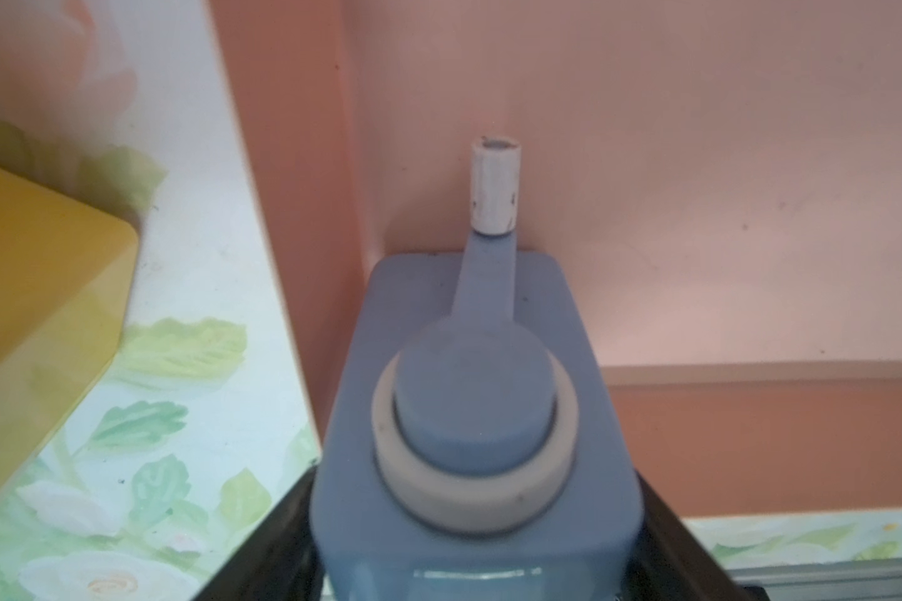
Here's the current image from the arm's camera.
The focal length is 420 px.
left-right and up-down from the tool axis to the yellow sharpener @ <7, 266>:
0.101 meters left; 0.043 meters up
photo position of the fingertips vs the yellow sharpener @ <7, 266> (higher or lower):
lower
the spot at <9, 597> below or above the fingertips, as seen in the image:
below
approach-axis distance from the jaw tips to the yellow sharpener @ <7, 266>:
0.016 meters
